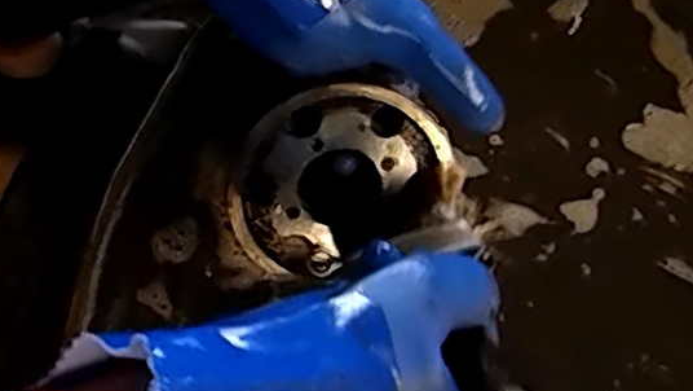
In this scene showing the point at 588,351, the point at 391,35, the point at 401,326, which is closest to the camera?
the point at 401,326

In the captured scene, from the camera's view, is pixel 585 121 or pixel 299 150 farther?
pixel 585 121

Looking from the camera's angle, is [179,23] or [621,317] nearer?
[621,317]

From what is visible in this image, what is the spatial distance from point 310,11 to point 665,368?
292 mm

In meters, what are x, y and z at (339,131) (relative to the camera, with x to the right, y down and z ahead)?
(-0.004, -0.036, 0.451)

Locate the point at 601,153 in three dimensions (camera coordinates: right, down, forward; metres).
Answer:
(0.161, -0.028, 0.536)

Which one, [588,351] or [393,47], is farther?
[588,351]

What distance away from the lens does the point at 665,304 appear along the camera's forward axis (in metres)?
0.511

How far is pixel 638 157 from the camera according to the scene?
21.15 inches

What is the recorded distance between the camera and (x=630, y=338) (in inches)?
19.58

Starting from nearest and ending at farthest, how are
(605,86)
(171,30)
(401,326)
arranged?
(401,326)
(605,86)
(171,30)

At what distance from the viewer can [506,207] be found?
50.7 cm

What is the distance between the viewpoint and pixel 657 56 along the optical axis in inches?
22.25

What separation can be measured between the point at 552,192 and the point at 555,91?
0.070 m

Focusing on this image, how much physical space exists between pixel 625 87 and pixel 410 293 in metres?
0.293

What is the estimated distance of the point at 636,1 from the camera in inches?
22.80

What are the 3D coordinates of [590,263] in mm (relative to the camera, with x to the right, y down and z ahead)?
(145, 40, 510)

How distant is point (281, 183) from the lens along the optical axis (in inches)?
17.97

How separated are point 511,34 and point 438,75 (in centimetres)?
15.9

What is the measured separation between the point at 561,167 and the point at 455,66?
149 mm

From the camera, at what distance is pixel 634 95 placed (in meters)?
0.551

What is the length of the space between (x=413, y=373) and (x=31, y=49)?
53.4cm

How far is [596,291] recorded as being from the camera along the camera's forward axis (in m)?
0.504
